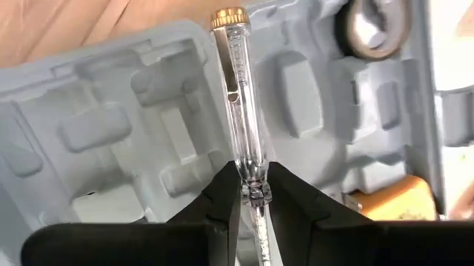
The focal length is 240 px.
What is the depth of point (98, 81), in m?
0.111
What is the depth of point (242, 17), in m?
0.078
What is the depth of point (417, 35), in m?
0.149
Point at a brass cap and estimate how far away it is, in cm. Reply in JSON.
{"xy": [229, 15], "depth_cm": 7.7}
